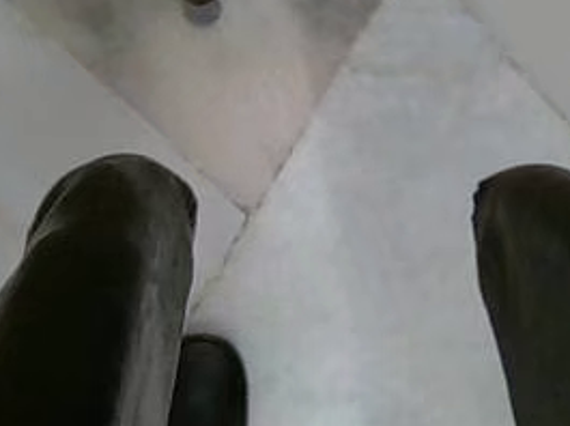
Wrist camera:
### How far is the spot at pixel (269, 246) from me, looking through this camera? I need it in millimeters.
Close to 644 millimeters.

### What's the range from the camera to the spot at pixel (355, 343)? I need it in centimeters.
That's 65.2 centimeters.

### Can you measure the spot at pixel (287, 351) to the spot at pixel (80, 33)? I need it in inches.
Approximately 11.0 inches.

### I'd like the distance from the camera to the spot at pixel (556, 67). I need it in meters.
Depth: 0.649 meters.

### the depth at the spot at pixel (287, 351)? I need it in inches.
Approximately 25.6 inches.

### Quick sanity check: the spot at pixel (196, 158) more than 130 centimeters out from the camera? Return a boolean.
False

